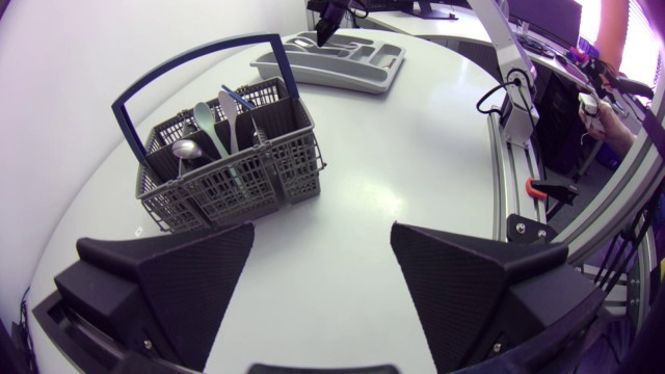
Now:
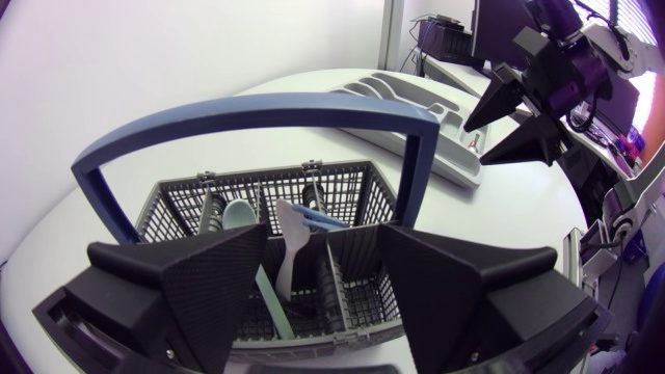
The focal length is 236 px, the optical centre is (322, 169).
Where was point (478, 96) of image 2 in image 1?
[404, 33]
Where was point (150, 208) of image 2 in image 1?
[150, 141]
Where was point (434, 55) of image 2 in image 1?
[362, 8]
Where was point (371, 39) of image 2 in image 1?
[301, 8]
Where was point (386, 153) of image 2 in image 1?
[311, 86]
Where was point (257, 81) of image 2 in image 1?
[207, 66]
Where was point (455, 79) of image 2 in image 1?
[383, 24]
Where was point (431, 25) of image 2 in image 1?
out of view
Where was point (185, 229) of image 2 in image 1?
[174, 158]
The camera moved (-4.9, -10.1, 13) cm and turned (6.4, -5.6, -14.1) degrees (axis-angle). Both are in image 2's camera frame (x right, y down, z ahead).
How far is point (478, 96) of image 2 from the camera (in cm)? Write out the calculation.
Same point in image 1: (404, 33)
Lens distortion: too large to triangulate
Depth ≈ 74.4 cm
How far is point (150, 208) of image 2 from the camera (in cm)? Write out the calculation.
Same point in image 1: (150, 141)
Lens distortion: too large to triangulate
Depth ≈ 17.5 cm
